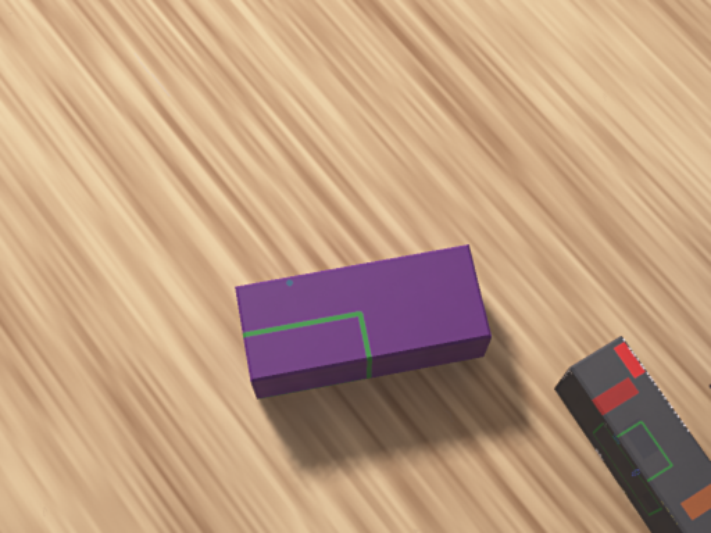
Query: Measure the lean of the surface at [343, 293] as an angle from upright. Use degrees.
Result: Roughly 90°.
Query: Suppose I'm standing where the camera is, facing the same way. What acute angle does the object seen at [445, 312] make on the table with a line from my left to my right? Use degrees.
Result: Roughly 11°.
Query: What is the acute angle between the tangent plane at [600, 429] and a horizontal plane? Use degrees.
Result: Roughly 90°.
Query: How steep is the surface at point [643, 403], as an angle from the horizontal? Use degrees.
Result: Roughly 0°.
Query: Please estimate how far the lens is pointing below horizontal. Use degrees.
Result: Roughly 70°.
